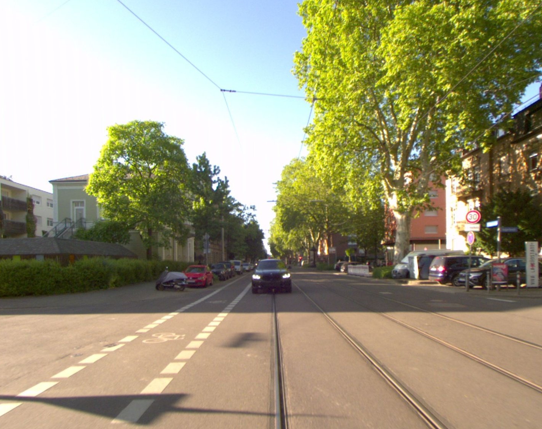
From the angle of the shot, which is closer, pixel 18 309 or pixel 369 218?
pixel 18 309

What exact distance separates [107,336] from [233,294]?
1026cm

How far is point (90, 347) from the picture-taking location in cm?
676

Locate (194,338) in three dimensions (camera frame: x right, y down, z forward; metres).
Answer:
(-1.69, 2.74, 7.33)

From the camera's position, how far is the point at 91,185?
28.7 meters

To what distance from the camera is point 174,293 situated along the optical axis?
60.3ft

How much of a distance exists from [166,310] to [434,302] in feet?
33.3

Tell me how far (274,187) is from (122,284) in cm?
4539

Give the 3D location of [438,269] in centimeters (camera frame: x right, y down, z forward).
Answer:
(968, 321, 1971)

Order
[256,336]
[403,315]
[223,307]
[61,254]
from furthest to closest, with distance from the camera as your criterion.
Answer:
[61,254] > [223,307] > [403,315] > [256,336]

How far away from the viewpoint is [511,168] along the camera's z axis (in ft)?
109

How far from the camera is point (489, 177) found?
36125 millimetres

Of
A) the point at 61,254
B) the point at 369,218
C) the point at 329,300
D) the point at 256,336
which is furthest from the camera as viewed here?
the point at 369,218

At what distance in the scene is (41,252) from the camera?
58.2ft

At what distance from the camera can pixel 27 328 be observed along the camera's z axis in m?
9.08

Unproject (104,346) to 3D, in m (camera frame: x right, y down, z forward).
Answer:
(-3.45, 2.73, 6.83)

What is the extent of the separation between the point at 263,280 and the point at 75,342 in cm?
985

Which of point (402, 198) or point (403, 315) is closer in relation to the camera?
point (403, 315)

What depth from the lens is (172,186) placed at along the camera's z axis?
97.7 feet

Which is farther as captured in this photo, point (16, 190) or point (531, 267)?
point (16, 190)

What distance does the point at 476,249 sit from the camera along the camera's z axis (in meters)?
31.1

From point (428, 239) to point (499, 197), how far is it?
85.7 ft

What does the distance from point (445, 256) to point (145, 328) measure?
19909 mm
